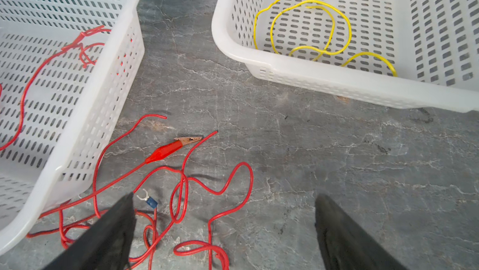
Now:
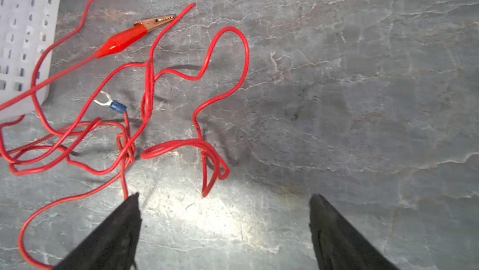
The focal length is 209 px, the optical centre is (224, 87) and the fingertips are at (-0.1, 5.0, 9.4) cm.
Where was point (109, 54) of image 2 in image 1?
[155, 160]
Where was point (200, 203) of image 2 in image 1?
out of view
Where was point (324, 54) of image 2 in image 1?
[303, 185]
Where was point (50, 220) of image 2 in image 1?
out of view
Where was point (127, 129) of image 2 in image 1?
[155, 222]
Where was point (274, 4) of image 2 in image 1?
[271, 142]
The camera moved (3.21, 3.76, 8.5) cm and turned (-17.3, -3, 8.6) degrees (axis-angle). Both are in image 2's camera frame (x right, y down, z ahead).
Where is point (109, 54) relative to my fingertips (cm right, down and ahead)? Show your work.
Match in image 1: (155, 160)
Lens distortion: small
Corrected for the turn = (155, 160) rotated by (17.3, 3, -8.6) degrees = (177, 102)
Shift in x = 177 - 109 = 68 px
Pixels from centre = 177 - 224 = -47 px
Depth = (focal length · move right - pixels from centre · move ahead) / shift = (209 · 3.21 - (-47) · 8.5) / 68 = (670.89 - (-399.5)) / 68 = 1070.39 / 68 = 15.7 cm
Right of the camera ≈ -8.6 cm
Down from the camera ≈ -2.3 cm
Offset = (right, down, depth) - fingertips = (-8.6, -2.3, 15.7) - (-0.1, 5.0, 9.4) = (-8.5, -7.3, 6.3) cm
Is that point where the fingertips would close? no
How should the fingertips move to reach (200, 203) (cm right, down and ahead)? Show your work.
Match in image 1: out of view, so can't triangulate
Depth ≈ 16.0 cm
Right of the camera ≈ -1.8 cm
Down from the camera ≈ 8.3 cm
Offset = (right, down, depth) - fingertips = (-1.8, 8.3, 16.0) - (-0.1, 5.0, 9.4) = (-1.7, 3.3, 6.6) cm
Is that point where the fingertips would close? no
